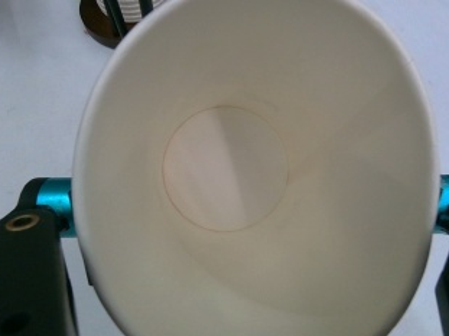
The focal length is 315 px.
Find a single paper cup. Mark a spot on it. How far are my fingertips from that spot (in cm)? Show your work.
Where the fingertips would meet: at (239, 191), depth ~ 11.2 cm
Single paper cup: at (254, 173), depth ~ 11.4 cm
Forward = object depth - fingertip depth = 11.4 - 11.2 = 0.2 cm
Right of the fingertips ~ 0.6 cm
Down from the fingertips ~ -0.6 cm
Straight-line distance = sqrt(forward**2 + right**2 + down**2) = sqrt(0.2**2 + 0.6**2 + (-0.6)**2) = 0.9 cm
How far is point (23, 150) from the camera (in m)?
0.236
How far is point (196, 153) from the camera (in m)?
0.111
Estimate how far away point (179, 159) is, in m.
0.110
